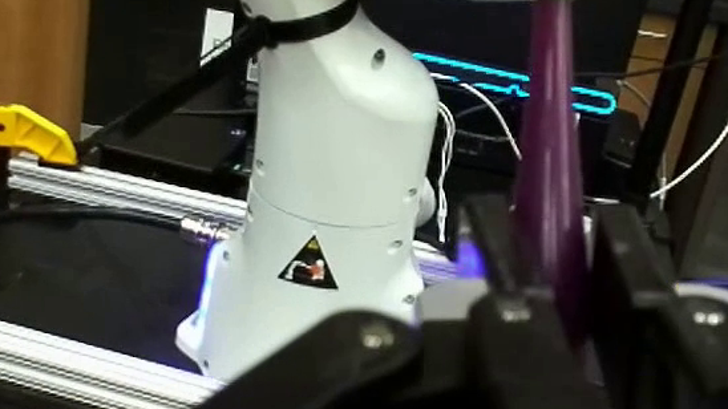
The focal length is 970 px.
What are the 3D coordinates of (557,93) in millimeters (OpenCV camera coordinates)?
(32, -19, 161)

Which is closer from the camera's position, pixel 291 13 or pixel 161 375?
pixel 291 13

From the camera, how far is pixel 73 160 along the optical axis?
0.855 metres

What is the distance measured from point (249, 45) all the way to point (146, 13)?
179.6 cm

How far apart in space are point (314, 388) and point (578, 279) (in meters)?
0.067

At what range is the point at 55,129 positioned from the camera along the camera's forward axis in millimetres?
841

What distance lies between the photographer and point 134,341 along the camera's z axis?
678 mm

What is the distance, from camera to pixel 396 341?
11.9cm

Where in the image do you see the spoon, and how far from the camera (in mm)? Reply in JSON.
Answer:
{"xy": [549, 121], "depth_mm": 161}

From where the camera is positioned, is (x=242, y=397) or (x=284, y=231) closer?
(x=242, y=397)

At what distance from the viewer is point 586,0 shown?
104.6 centimetres

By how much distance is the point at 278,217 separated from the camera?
59.1 centimetres

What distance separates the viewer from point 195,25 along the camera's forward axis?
2263mm

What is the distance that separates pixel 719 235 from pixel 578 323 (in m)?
2.530

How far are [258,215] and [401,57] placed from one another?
0.131 metres

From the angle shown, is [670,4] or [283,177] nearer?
[283,177]

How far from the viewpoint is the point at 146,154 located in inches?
35.44

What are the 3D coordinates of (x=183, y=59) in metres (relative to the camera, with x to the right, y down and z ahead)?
(-0.424, -0.344, 2.296)
